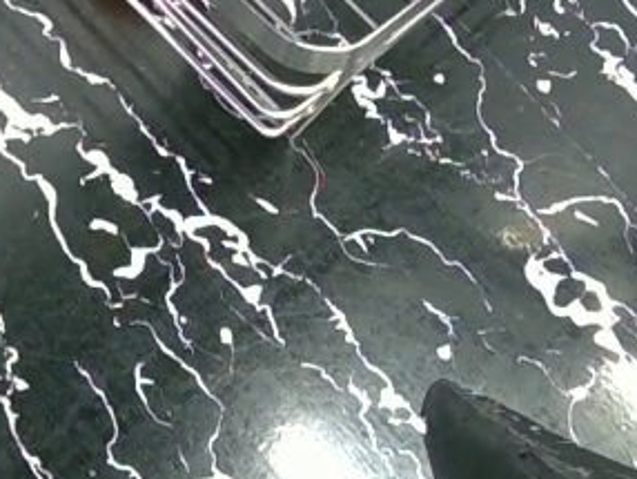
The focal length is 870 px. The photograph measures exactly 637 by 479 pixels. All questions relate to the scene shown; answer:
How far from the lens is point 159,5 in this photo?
1.280 ft

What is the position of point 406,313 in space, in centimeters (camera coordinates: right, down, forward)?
(3.6, 3.1, 37.0)

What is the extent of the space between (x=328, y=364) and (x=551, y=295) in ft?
0.335

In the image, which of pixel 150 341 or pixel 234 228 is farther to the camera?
pixel 234 228

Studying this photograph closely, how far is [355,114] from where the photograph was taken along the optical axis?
395 millimetres

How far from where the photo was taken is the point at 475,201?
39.3cm

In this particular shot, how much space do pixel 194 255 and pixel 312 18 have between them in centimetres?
12.7

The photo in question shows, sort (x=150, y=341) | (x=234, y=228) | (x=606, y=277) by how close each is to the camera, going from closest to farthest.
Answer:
(x=150, y=341) < (x=234, y=228) < (x=606, y=277)

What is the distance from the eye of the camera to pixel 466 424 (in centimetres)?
13.7

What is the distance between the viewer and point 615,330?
0.387m

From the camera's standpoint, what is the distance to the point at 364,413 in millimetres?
352

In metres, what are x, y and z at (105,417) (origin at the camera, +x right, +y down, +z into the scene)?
(-0.083, 0.070, 0.329)

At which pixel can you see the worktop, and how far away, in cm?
(143, 326), 34.4 cm

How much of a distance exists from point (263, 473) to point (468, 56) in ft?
0.695

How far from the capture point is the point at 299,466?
1.114ft

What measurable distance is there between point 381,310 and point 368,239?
31 millimetres

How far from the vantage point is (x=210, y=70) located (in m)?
0.387

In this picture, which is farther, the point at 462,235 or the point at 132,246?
the point at 462,235
